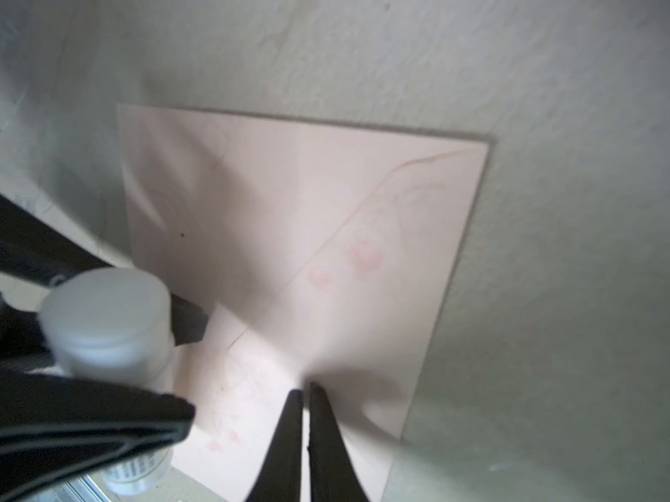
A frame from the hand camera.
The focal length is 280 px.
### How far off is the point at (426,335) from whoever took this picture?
Roughly 3.0 inches.

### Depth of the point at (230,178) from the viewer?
Roughly 3.2 inches.

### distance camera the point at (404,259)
Roughly 2.9 inches.

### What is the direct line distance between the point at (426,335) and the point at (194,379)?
Roughly 3.8 inches.

